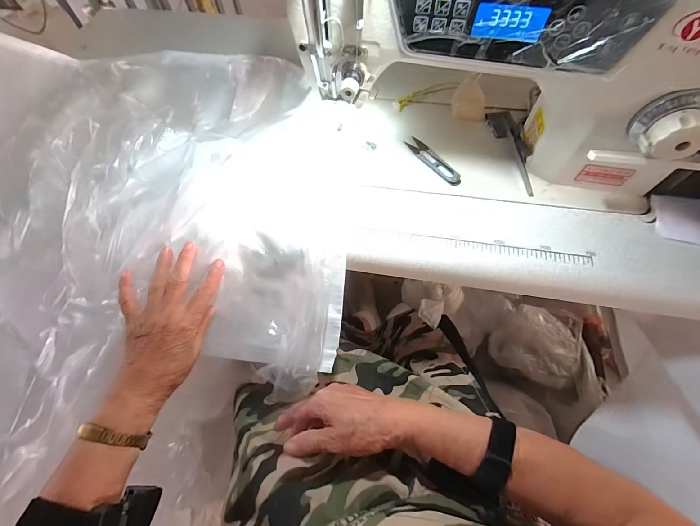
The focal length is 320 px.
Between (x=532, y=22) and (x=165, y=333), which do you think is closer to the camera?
(x=532, y=22)

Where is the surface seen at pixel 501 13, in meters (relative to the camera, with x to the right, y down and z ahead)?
(0.128, -0.210, 0.268)

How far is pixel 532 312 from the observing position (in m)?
0.86

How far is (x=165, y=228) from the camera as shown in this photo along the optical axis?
0.37 m

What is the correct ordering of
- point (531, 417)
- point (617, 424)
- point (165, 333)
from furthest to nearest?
1. point (531, 417)
2. point (617, 424)
3. point (165, 333)

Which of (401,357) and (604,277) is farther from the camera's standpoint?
(401,357)

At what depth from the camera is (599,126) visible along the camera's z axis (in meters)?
0.33

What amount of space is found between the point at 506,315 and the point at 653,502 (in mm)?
644

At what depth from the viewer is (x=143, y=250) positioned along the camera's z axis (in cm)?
36.8

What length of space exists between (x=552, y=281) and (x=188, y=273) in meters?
0.42

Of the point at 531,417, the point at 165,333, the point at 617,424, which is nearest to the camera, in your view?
the point at 165,333

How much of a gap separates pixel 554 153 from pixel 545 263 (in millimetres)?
134

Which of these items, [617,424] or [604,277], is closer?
[604,277]

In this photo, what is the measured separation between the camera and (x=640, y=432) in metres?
0.47

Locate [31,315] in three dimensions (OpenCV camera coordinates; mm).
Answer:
(-362, 60, 362)

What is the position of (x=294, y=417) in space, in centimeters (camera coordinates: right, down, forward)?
(-5.9, 16.5, 34.0)

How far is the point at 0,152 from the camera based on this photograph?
0.39 metres

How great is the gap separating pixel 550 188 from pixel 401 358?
0.34m

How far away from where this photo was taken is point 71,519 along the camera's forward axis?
0.26 m

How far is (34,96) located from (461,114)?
65.3 cm

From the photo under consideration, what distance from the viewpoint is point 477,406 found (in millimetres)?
446

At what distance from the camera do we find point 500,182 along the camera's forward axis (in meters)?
0.41

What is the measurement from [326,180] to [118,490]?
1.251ft
